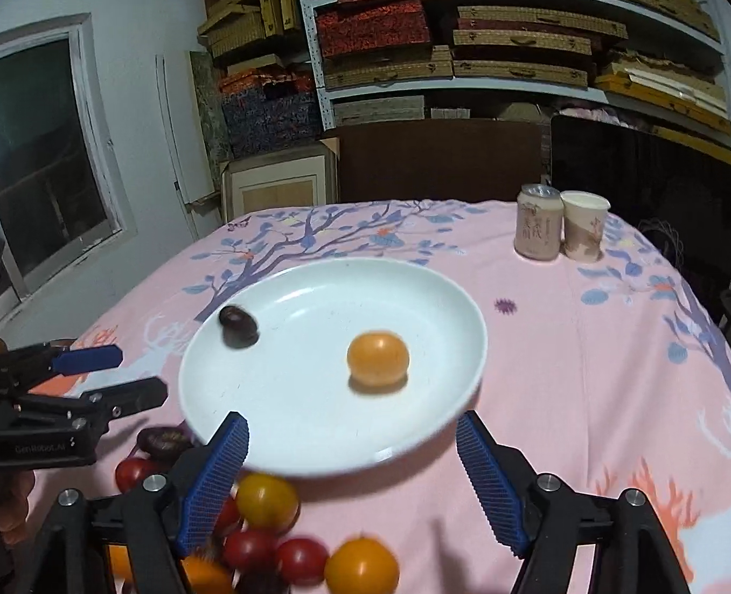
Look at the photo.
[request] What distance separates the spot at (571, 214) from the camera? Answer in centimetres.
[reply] 36.5cm
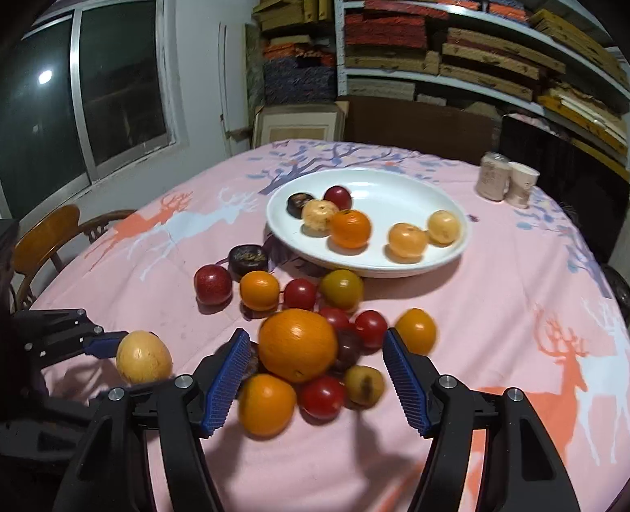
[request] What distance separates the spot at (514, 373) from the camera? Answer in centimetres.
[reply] 14.1cm
